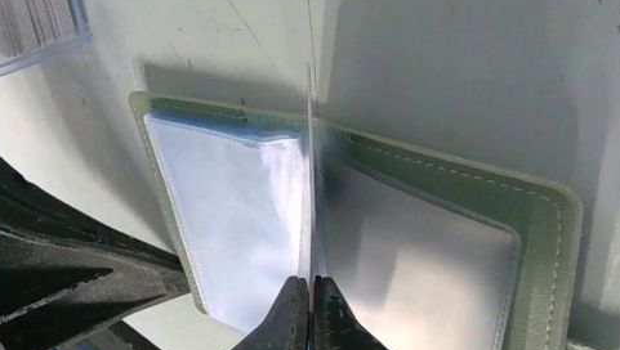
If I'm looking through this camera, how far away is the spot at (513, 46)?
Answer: Maybe 11.2 centimeters.
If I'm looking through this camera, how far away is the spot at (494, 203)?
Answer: Maybe 12.8 centimeters.
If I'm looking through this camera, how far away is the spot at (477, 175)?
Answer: Maybe 12.9 centimeters.
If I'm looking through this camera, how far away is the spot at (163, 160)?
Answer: Maybe 20.3 centimeters.
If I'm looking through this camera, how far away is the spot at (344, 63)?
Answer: Maybe 14.2 centimeters.
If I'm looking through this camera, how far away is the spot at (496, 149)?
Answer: Maybe 12.3 centimeters.
